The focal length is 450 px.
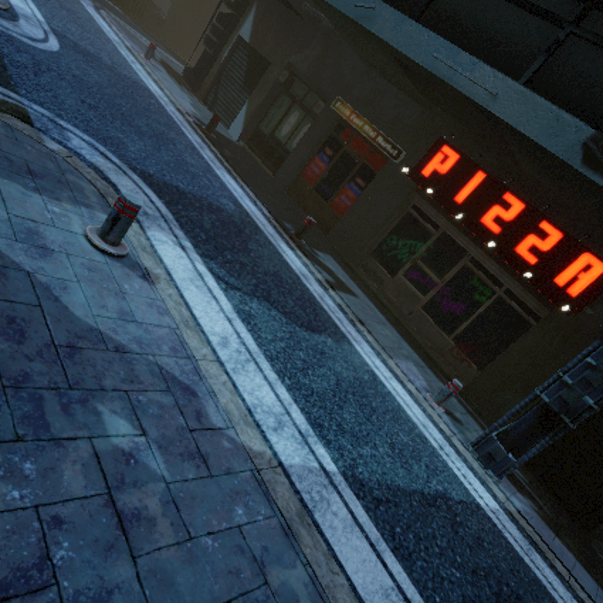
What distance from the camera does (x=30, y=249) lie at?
13.1 feet

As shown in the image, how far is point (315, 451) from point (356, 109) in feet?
35.6

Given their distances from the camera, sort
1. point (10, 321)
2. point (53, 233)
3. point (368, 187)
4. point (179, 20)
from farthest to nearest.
point (179, 20)
point (368, 187)
point (53, 233)
point (10, 321)

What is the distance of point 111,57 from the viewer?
12.8 m

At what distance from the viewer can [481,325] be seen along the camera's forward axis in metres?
10.2

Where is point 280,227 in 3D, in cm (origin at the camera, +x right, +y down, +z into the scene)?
(-49, -164, 1066)

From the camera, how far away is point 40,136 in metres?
5.87

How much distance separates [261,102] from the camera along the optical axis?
15314 millimetres

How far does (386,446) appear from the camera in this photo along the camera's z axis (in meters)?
5.57

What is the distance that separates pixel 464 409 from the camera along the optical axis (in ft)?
30.0

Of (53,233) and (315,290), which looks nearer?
(53,233)

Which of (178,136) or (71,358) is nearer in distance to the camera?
(71,358)

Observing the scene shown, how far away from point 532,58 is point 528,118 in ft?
4.03

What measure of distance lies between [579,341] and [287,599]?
8.05m

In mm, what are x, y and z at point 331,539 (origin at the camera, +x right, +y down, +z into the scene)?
(248, 1996, 3598)

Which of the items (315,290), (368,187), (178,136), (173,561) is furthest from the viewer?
(368,187)

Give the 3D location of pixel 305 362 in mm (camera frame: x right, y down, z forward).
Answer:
(54, 825, 5926)

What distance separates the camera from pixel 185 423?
3.53 m

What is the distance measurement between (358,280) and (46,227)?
27.5 ft

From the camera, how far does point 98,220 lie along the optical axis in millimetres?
5224

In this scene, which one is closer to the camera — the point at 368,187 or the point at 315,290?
the point at 315,290

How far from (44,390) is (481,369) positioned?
9.11 metres

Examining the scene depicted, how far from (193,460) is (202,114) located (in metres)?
14.2
